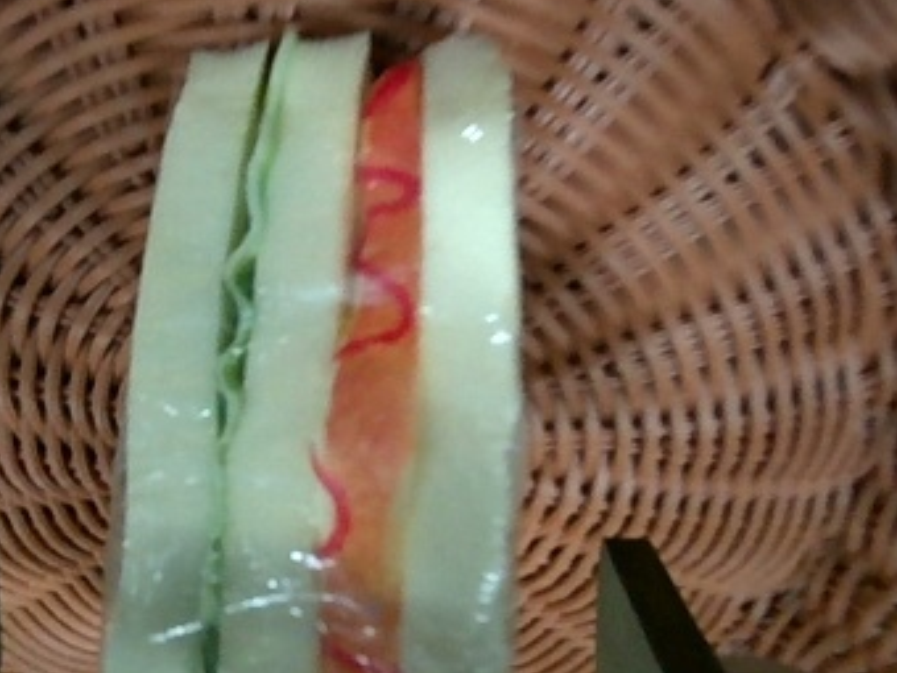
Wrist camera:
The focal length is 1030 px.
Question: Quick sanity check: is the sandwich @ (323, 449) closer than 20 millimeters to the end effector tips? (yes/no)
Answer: no

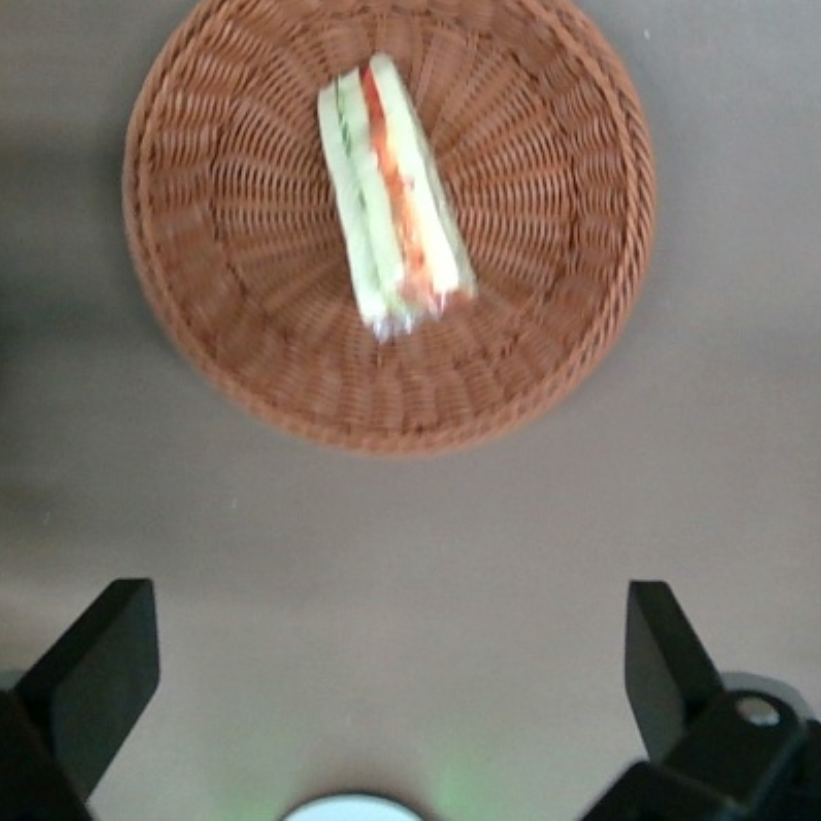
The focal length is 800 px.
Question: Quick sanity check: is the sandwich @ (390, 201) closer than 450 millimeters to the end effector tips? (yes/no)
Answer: yes

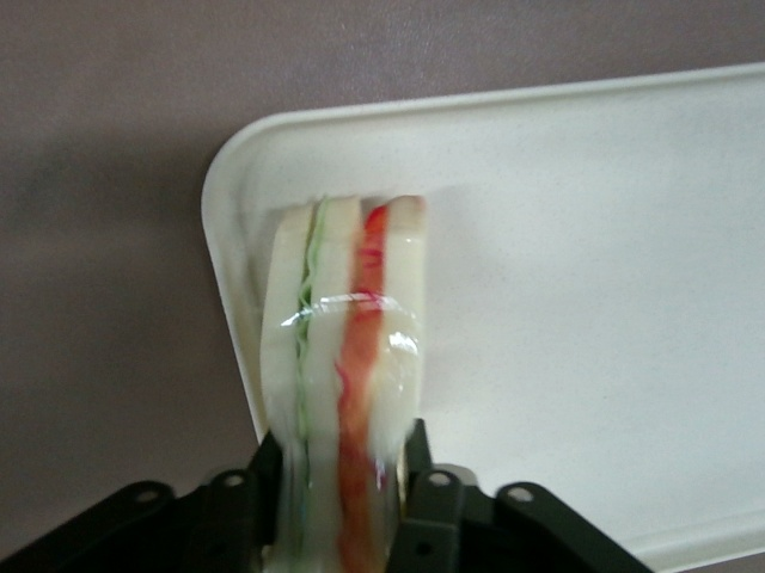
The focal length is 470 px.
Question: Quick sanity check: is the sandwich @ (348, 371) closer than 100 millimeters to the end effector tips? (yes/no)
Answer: yes

